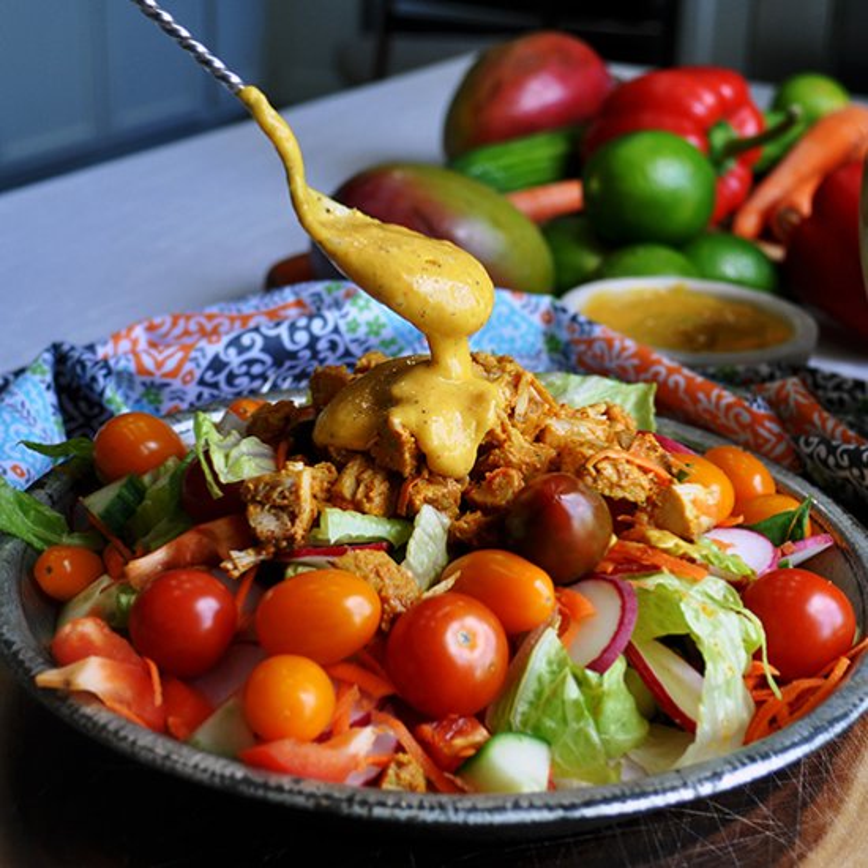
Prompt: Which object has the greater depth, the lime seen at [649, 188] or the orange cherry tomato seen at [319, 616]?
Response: The lime

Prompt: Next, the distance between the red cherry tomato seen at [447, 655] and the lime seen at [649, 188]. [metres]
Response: Approx. 0.38 metres

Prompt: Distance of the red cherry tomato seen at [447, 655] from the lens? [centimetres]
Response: Approx. 55 centimetres

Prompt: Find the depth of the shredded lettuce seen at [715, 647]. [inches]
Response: Approx. 23 inches

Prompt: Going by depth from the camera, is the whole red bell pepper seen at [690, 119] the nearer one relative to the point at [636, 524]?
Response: No

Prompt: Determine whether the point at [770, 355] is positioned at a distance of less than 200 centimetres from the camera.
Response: Yes

